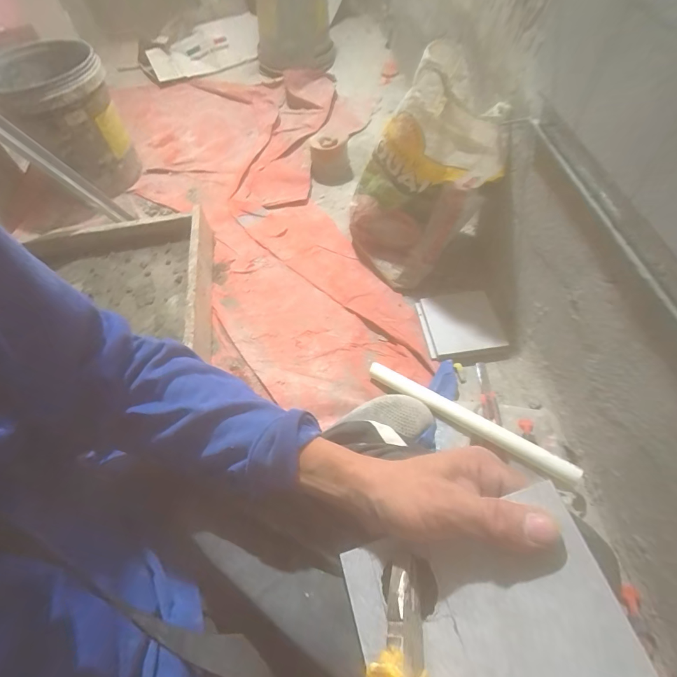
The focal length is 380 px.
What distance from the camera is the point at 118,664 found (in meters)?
0.255

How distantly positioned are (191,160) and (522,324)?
3.610 feet

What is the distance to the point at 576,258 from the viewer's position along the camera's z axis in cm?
58.0

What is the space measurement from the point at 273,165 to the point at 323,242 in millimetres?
331

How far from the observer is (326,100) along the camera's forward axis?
1.229 meters

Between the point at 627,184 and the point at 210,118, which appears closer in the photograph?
the point at 627,184

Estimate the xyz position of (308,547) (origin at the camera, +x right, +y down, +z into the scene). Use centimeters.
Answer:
(-2.2, 15.3, 27.9)

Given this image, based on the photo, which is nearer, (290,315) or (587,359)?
(587,359)

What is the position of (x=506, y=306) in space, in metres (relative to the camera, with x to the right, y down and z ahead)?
(0.361, -0.069, 0.819)

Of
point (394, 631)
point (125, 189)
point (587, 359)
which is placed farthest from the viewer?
point (125, 189)

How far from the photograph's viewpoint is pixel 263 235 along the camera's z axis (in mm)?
1015

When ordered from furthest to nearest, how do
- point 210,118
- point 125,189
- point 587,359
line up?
point 210,118
point 125,189
point 587,359

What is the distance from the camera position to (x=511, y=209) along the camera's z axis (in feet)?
2.416

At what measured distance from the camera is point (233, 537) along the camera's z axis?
0.961ft

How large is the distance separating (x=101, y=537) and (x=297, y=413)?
6.88 inches

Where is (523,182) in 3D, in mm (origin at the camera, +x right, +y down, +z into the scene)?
(339, -284, 695)

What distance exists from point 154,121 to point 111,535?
1.460m

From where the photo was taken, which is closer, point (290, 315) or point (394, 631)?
point (394, 631)

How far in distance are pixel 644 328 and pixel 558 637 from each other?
42.3 centimetres

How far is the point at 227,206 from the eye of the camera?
1074mm

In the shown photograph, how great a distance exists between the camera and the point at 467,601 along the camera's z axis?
0.711 ft

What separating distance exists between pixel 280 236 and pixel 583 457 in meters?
0.827

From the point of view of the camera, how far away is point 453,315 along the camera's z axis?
81.9cm
